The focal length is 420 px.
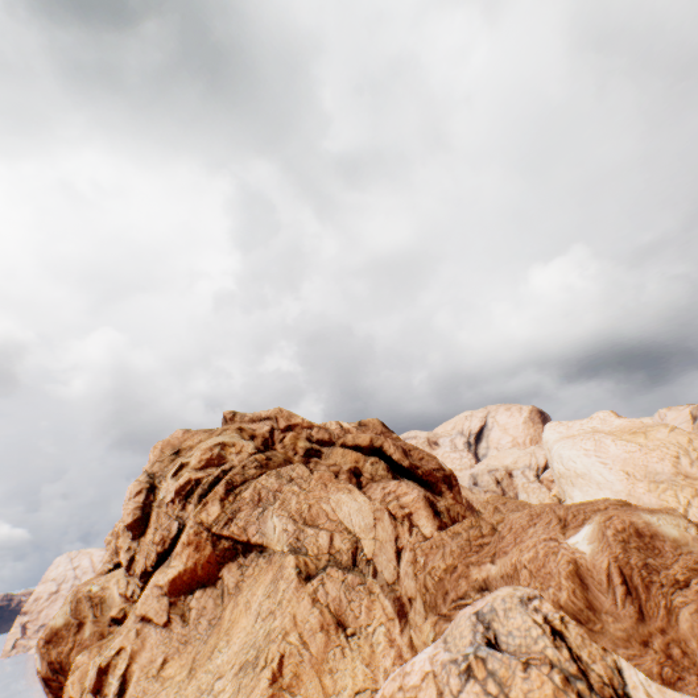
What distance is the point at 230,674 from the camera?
23.2 metres

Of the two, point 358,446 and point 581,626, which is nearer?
point 581,626

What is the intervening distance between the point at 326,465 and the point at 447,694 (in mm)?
20669

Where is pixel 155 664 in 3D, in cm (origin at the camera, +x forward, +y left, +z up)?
(2492, 1109, -1828)

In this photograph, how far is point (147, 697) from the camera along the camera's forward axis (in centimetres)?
2370

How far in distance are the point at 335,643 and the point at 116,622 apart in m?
18.8

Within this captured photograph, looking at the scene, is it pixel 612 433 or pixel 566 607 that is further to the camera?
pixel 612 433

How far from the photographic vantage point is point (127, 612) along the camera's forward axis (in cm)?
3217

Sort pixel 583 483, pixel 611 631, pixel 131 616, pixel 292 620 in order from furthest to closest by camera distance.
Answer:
pixel 583 483, pixel 131 616, pixel 292 620, pixel 611 631

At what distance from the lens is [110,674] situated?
984 inches

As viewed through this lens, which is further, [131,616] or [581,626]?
[131,616]

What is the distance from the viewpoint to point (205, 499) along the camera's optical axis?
30.3 m

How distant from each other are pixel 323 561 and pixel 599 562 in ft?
53.0

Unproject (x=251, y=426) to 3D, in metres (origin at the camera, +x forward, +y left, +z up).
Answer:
(40.20, 9.14, -7.64)

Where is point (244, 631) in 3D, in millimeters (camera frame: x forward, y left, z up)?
(24912, 5982, -16498)

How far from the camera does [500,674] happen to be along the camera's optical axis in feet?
60.7

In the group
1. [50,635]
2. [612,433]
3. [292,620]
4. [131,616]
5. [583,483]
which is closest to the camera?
[292,620]

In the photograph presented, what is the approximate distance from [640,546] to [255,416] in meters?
30.9

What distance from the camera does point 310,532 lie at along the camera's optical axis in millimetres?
29438

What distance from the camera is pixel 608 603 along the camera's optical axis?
67.2 feet

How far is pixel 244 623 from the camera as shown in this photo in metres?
25.3

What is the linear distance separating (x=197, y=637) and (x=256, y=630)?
4204 mm

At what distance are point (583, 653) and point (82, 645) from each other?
40.1 metres
